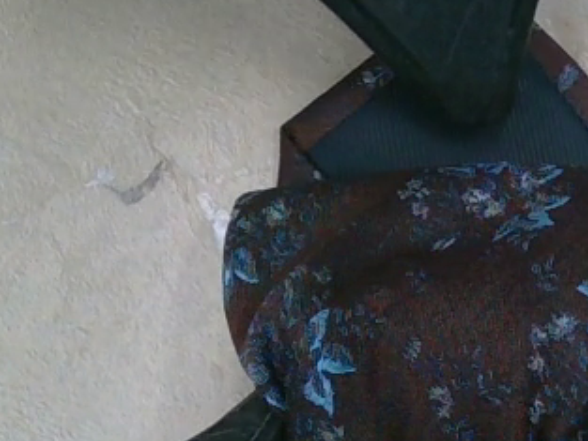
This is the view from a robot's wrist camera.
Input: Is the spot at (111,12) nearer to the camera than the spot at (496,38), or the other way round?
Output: the spot at (496,38)
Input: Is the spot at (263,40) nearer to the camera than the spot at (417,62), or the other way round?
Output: the spot at (417,62)
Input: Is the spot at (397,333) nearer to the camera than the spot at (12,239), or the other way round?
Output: the spot at (397,333)
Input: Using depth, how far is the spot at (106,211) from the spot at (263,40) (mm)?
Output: around 48 mm
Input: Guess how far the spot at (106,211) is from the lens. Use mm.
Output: around 175 mm
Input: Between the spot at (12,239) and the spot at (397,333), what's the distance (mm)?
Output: around 94 mm
